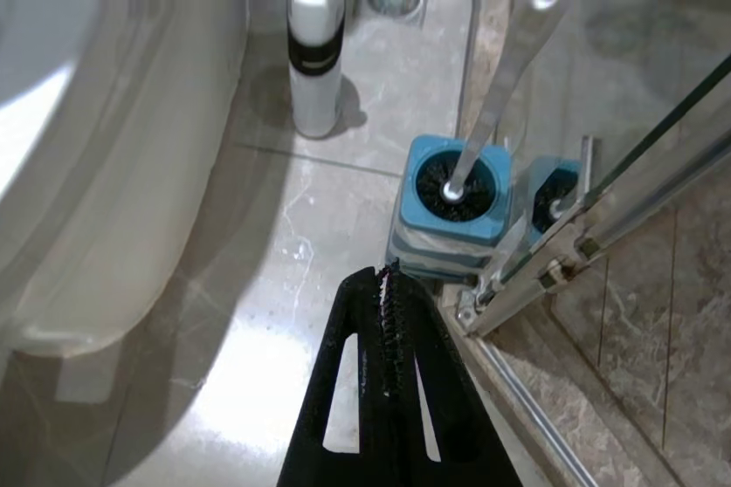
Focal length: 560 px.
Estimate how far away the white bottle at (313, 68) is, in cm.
56.0
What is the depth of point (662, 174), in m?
0.265
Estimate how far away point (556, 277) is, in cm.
38.9
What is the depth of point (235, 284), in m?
0.628
